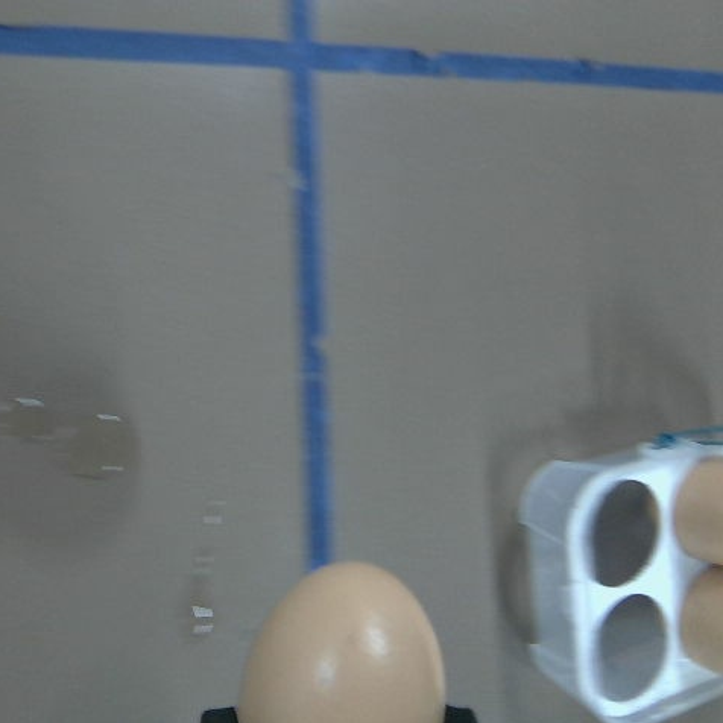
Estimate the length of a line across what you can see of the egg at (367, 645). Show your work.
Actual span ≈ 4.1 cm
Edge pixels: (254, 645), (438, 645)
Span in pixels = 438 - 254 = 184 px
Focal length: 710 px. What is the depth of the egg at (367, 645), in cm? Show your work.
Distance = focal length · actual span / span in pixels = 710 · 4.1 / 184 = 15.8 cm
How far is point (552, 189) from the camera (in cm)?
29.3
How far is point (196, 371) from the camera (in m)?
0.24
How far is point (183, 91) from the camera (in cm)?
23.9
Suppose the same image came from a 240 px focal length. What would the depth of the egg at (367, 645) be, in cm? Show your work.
Distance = focal length · actual span / span in pixels = 240 · 4.1 / 184 = 5.3 cm
